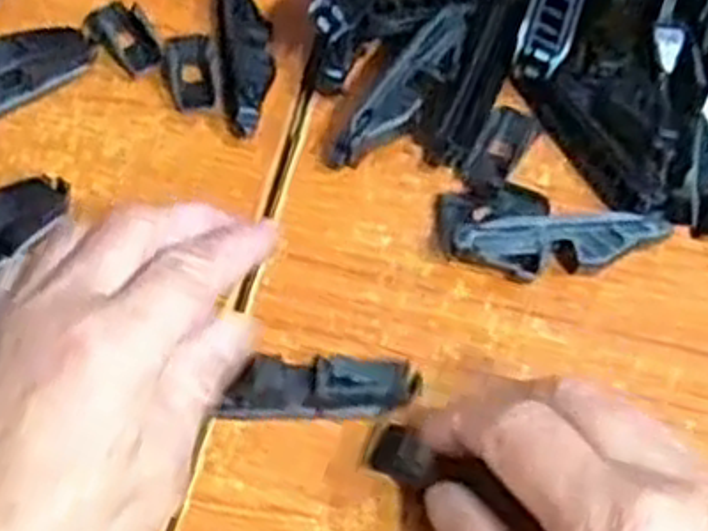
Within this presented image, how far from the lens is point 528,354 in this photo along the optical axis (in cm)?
41.4

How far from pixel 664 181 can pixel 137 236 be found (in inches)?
7.95

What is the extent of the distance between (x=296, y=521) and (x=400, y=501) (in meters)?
0.034

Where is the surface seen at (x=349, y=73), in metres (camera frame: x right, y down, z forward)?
(-0.002, -0.077, 0.476)

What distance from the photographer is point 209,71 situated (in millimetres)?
469

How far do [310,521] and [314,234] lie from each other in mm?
112

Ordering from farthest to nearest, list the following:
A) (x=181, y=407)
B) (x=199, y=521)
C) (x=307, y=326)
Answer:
(x=307, y=326), (x=199, y=521), (x=181, y=407)

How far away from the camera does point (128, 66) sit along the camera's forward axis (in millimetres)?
473

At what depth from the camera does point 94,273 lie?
0.335 m

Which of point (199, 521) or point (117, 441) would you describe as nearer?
point (117, 441)

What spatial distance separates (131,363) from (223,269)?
50mm

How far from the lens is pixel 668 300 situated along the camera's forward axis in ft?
1.428

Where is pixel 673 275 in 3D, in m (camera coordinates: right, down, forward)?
(0.115, 0.004, 0.441)

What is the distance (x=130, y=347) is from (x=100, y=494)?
41 millimetres

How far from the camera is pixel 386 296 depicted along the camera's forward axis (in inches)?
16.61

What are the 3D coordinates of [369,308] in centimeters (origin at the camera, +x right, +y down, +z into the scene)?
(0.5, 1.5, 41.8)

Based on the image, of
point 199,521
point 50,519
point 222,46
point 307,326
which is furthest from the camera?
point 222,46

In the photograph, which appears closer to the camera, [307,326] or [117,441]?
[117,441]

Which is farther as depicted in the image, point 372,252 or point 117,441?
point 372,252

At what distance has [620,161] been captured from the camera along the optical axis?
453mm

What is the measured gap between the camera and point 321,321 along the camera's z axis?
0.413 m

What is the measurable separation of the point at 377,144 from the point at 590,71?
0.090 meters

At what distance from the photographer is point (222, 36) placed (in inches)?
18.66
